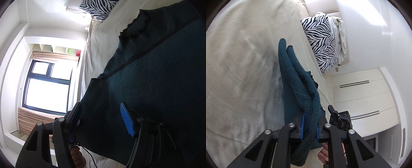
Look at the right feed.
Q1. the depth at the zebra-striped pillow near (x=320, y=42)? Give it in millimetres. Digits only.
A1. 584

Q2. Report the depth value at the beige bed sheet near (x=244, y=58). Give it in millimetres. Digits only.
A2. 89

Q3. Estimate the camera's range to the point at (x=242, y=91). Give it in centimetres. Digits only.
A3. 8.6

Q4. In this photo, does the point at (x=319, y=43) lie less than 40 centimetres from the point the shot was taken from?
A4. No

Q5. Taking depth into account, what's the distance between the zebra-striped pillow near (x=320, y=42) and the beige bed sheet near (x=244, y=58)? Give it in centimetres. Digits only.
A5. 63.6

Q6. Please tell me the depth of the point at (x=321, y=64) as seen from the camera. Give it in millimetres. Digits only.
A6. 725

